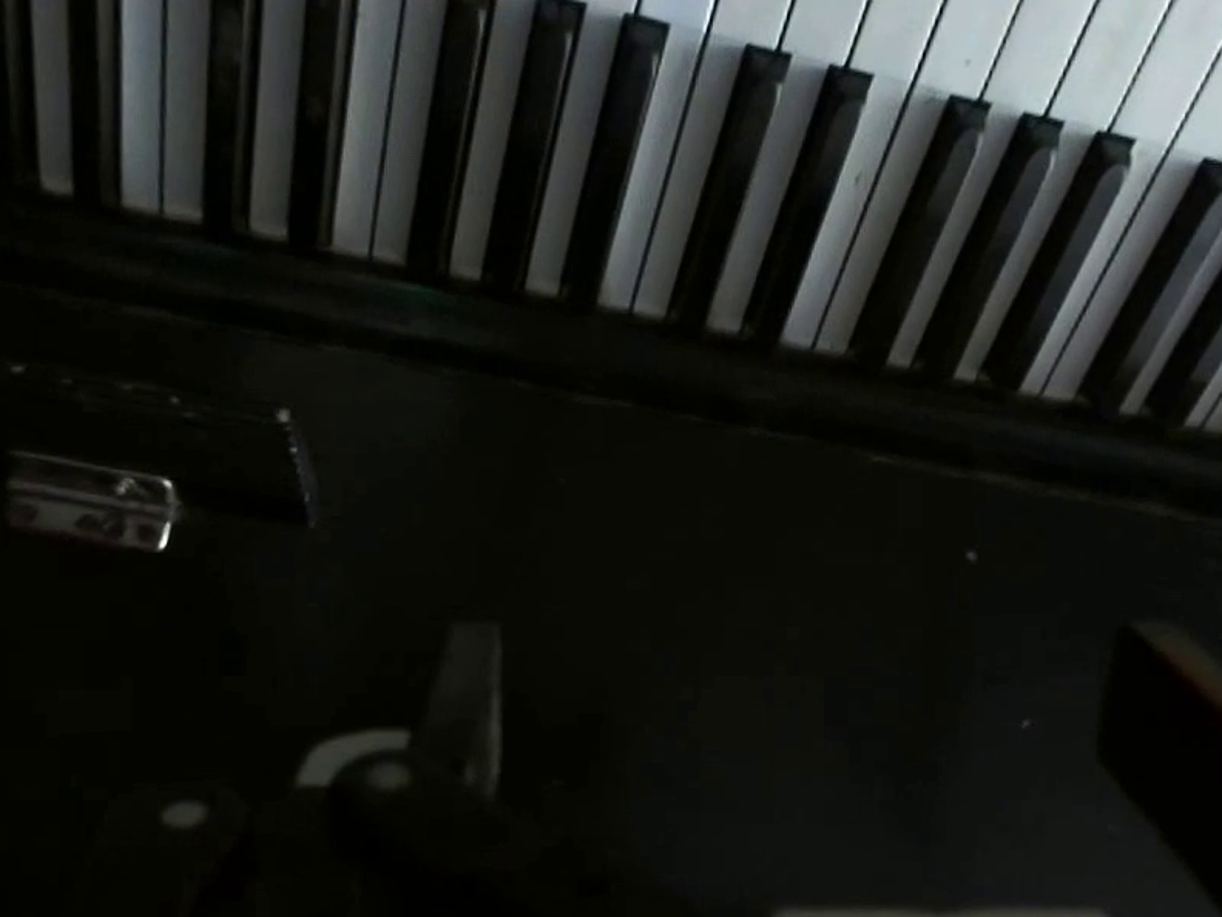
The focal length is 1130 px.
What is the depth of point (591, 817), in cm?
30.2
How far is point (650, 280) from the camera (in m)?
0.41
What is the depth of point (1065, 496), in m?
0.39
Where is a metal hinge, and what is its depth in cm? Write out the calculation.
Pixel: (93, 504)
Opposite edges: (8, 488), (177, 518)
Apparent size = √((177 − 8)² + (518 − 488)²) = 172 px
Actual size ≈ 4.6 cm
Distance = focal length × actual size / apparent size = 1130 × 4.6 / 172 = 30.2 cm
